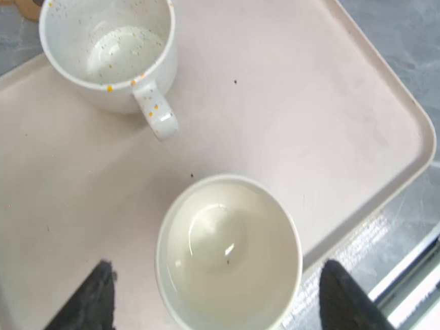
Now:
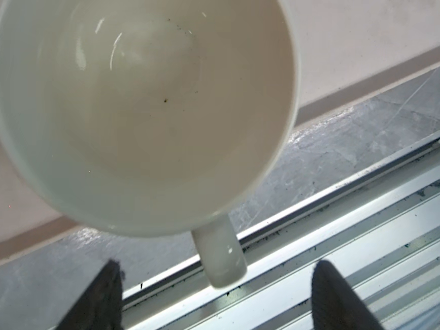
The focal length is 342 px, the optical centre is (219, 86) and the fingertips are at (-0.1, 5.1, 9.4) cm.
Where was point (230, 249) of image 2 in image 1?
out of view
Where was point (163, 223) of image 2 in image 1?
out of view
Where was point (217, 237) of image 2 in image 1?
out of view
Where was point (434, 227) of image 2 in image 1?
out of view
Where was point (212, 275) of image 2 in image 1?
out of view
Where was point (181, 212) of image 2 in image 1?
[257, 328]
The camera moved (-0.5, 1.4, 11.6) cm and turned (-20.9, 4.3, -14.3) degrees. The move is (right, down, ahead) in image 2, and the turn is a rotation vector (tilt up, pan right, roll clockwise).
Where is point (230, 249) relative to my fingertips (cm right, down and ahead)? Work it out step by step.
Match in image 1: out of view, so can't triangulate
Depth ≈ 10.8 cm
Right of the camera ≈ 0.3 cm
Down from the camera ≈ 4.8 cm
Offset = (right, down, depth) - fingertips = (0.3, 4.8, 10.8) - (-0.1, 5.1, 9.4) = (0.4, -0.3, 1.4) cm
Would the fingertips close on that exact spot? maybe
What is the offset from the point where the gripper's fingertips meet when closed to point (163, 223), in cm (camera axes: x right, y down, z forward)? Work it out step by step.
Match in image 1: out of view, so can't triangulate
Depth ≈ 9.4 cm
Right of the camera ≈ -1.5 cm
Down from the camera ≈ 3.5 cm
Offset = (right, down, depth) - fingertips = (-1.5, 3.5, 9.4) - (-0.1, 5.1, 9.4) = (-1.4, -1.6, 0.0) cm
Would the fingertips close on that exact spot? maybe
